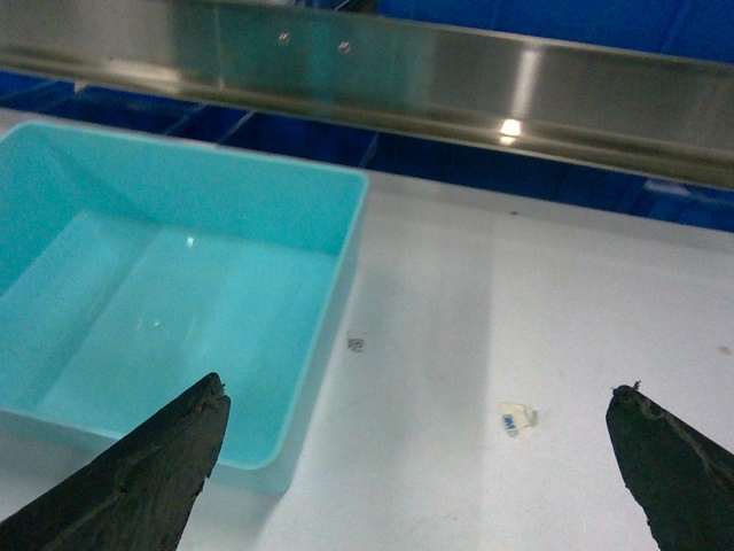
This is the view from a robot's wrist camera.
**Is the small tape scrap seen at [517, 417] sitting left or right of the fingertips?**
Right

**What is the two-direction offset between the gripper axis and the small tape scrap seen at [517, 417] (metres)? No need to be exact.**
0.10 metres right, 0.19 metres down

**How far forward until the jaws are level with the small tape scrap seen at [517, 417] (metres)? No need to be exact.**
0.18 metres

